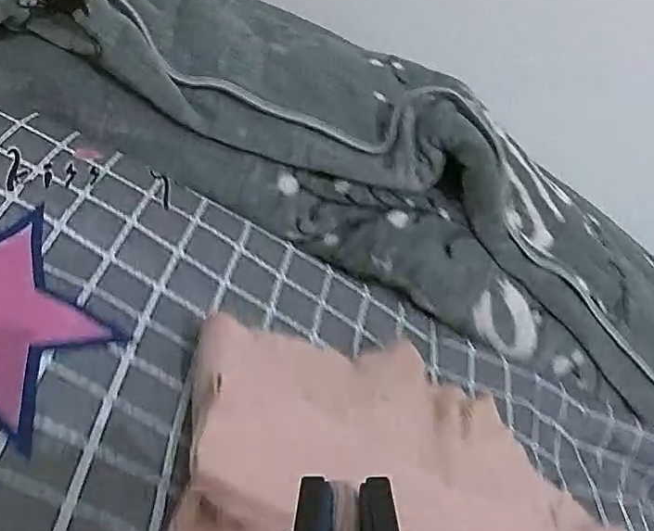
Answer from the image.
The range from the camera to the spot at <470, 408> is four hundred sixty-eight millimetres.
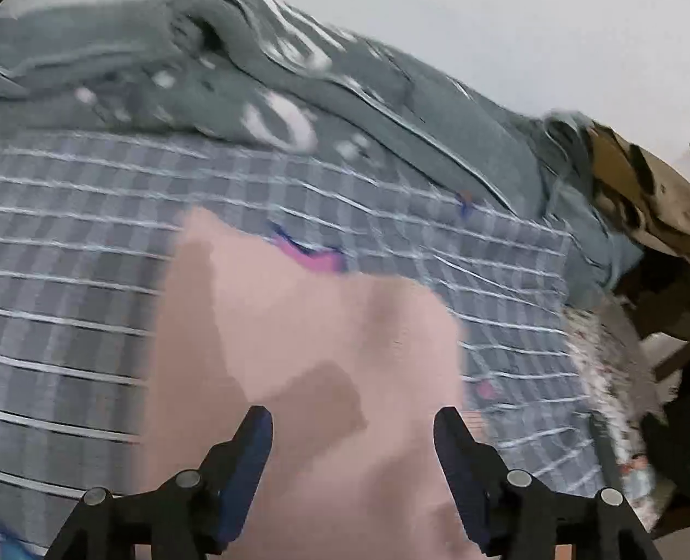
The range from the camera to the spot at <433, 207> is four hundred forty-three millimetres.
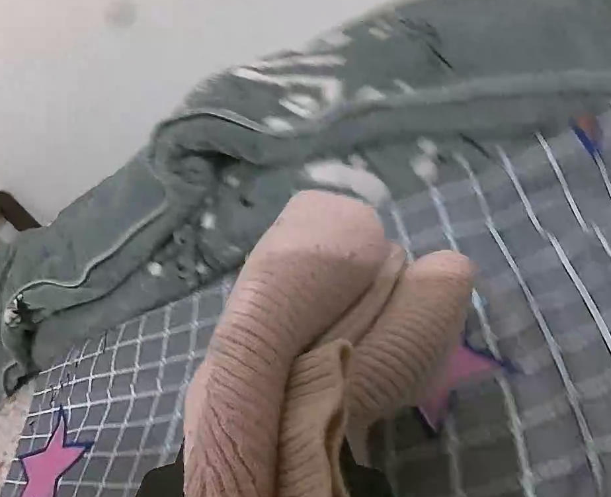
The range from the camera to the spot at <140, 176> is five hundred fifty-nine millimetres.
